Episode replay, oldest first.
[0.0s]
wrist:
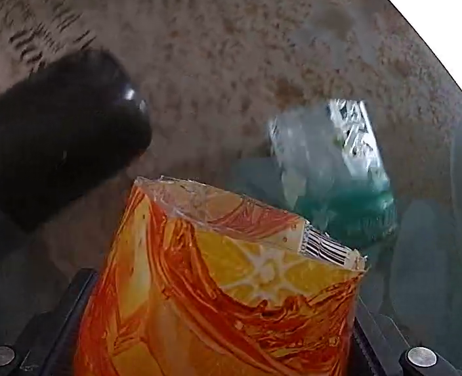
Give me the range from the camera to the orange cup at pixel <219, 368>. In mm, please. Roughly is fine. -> 61 millimeters
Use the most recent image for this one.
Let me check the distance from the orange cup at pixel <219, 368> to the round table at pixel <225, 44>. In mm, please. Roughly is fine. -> 238 millimeters
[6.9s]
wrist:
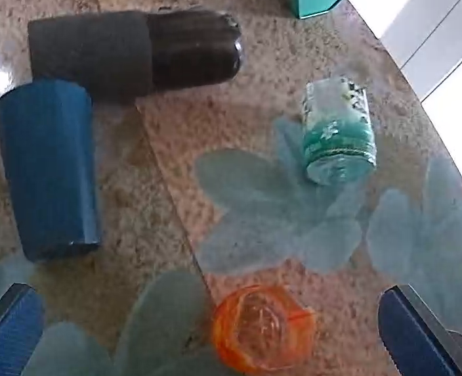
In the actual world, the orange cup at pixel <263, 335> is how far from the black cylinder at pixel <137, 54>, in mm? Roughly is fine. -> 235 millimeters
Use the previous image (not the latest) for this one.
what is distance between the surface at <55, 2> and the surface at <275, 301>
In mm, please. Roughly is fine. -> 265 millimeters
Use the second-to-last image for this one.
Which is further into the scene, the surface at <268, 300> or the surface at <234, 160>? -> the surface at <234, 160>
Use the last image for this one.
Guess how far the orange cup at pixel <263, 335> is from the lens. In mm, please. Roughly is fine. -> 298 millimeters
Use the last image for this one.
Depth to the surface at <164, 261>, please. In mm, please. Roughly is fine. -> 302 millimeters
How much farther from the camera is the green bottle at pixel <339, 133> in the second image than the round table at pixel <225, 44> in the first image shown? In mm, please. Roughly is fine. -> 53 millimeters
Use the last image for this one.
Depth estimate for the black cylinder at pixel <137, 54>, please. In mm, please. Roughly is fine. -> 287 millimeters
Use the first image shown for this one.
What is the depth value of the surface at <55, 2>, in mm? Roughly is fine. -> 241 millimeters
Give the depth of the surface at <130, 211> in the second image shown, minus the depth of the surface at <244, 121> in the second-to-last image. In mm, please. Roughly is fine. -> 52 millimeters
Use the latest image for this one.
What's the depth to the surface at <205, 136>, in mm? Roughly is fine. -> 353 millimeters
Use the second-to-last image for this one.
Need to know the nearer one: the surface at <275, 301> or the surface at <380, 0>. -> the surface at <275, 301>
